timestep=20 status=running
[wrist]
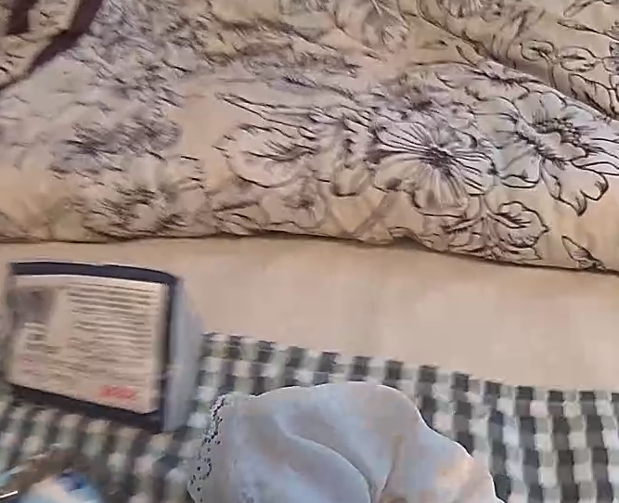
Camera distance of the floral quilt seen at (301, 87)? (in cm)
47.4 cm
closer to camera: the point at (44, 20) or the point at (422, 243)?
the point at (422, 243)
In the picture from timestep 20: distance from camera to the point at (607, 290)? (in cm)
37.9 cm
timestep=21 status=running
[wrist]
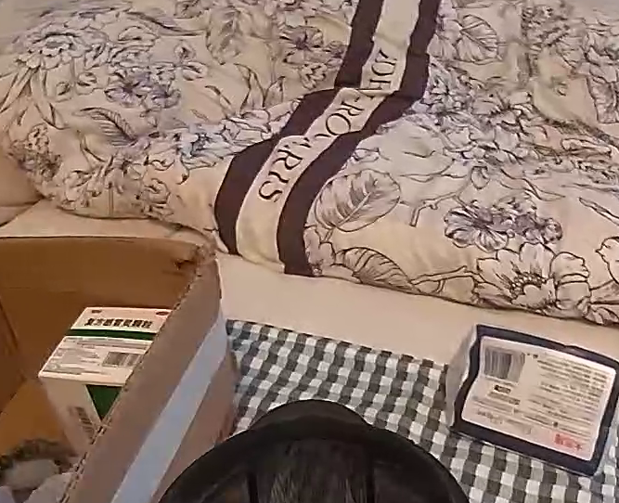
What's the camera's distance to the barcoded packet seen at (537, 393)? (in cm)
36.1 cm
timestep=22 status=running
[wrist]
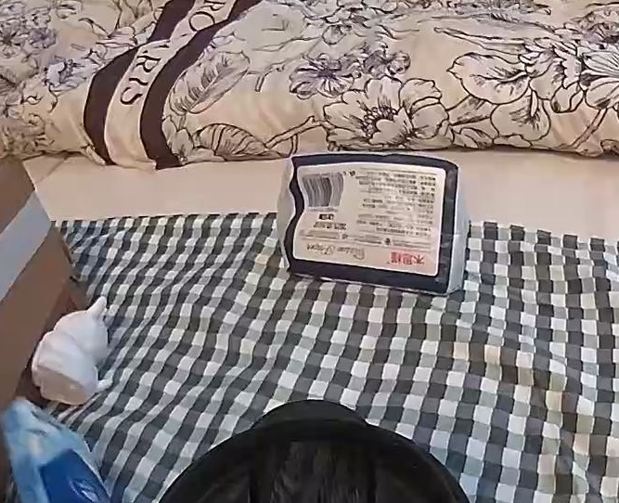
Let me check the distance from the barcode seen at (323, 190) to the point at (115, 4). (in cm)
62.7 cm
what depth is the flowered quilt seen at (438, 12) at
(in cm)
56.3 cm
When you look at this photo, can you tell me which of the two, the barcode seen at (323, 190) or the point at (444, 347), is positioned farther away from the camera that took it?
the barcode seen at (323, 190)
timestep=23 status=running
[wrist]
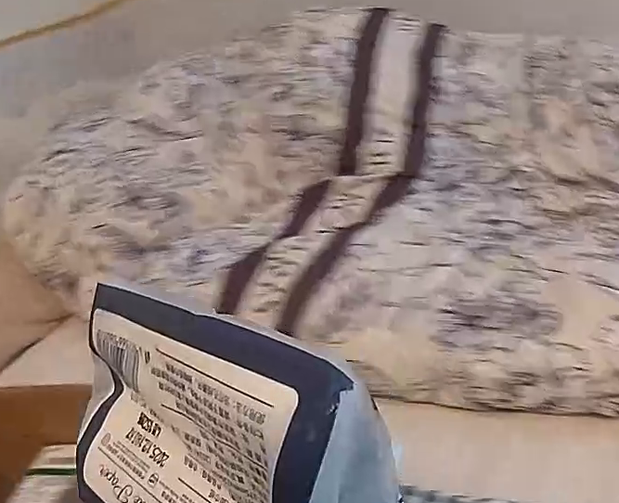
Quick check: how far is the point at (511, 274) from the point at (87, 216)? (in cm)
62.5 cm
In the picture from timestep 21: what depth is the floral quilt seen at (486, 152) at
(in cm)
70.2 cm
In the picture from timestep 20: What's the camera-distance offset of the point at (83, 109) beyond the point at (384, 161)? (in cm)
11.9 cm
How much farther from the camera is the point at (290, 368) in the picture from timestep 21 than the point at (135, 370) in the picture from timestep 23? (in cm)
31.0 cm
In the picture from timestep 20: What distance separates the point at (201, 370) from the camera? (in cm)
31.5 cm
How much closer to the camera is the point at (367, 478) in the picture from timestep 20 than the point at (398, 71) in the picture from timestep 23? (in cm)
72.5 cm
